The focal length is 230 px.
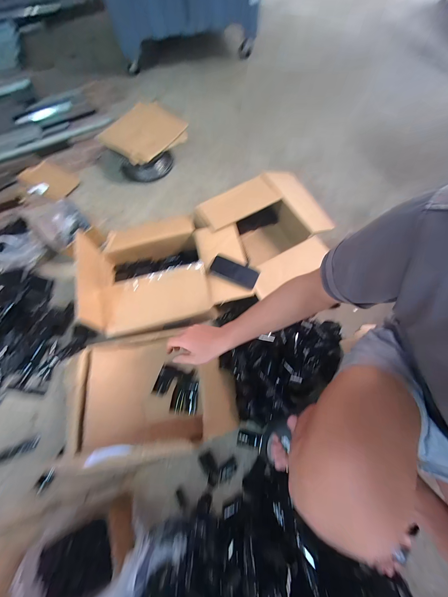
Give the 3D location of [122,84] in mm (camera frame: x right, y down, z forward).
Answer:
(-521, -1115, 1161)

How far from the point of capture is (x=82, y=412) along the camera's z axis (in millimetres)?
603

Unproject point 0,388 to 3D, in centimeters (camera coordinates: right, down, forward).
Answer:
(-69.3, 27.4, 77.0)

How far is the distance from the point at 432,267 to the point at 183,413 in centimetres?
62.3

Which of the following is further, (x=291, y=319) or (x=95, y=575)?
(x=95, y=575)

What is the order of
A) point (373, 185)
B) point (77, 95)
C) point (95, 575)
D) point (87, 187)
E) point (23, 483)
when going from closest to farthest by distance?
point (95, 575) → point (23, 483) → point (373, 185) → point (87, 187) → point (77, 95)

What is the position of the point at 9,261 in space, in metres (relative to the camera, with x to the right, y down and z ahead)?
(-0.762, -0.142, 0.854)

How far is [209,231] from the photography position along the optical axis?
2.473ft

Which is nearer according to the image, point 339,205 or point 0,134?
point 339,205

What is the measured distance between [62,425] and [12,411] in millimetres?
174

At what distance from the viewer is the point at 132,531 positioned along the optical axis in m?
0.608

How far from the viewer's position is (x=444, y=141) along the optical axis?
45.41 inches

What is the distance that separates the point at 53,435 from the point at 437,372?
93.5cm

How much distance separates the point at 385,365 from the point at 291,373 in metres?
0.261

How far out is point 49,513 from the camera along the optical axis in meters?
0.665

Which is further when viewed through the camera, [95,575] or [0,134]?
[0,134]

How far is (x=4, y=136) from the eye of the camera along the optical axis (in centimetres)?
111.0

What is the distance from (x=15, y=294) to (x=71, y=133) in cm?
89.4

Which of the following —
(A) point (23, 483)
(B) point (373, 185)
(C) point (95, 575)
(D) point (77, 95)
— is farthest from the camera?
(D) point (77, 95)

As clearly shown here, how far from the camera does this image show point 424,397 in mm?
391

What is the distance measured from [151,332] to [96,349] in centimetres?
15.7

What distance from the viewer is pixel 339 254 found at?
0.327 metres

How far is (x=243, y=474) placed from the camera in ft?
2.142
